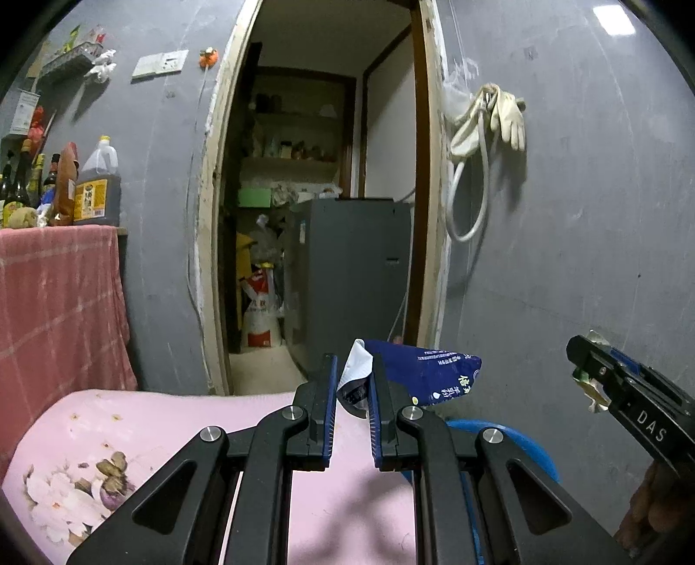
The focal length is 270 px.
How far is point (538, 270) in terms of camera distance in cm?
60.5

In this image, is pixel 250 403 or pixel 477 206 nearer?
pixel 250 403

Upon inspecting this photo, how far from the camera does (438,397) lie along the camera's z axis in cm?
14.1

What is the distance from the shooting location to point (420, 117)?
0.832 metres

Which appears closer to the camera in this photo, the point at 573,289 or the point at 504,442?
the point at 504,442

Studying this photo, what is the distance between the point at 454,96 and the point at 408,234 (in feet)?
2.294

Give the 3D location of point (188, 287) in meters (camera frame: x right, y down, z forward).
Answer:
(-0.418, -0.014, 0.605)

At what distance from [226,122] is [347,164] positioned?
1.415 metres

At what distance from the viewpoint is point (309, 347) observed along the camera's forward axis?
115.8cm

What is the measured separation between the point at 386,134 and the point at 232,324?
1491mm

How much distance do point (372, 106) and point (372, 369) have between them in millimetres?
2008

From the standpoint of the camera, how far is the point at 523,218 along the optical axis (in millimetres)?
636

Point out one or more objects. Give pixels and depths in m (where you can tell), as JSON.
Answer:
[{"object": "open doorway", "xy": [322, 217], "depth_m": 1.047}, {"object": "hose", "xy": [485, 159], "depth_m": 0.655}, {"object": "blue bin", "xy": [517, 439]}, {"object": "dark blue snack bag", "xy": [430, 373], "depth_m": 0.151}, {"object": "pink cloth", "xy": [57, 304]}, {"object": "crumpled wrapper", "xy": [597, 397]}]

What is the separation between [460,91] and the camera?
642 millimetres

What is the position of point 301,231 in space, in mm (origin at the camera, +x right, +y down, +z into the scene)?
(-209, -270, 1144)

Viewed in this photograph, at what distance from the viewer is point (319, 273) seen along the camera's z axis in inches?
43.08

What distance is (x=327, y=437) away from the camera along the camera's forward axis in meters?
0.072

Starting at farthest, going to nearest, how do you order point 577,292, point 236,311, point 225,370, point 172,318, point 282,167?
point 282,167 > point 236,311 > point 225,370 > point 172,318 > point 577,292
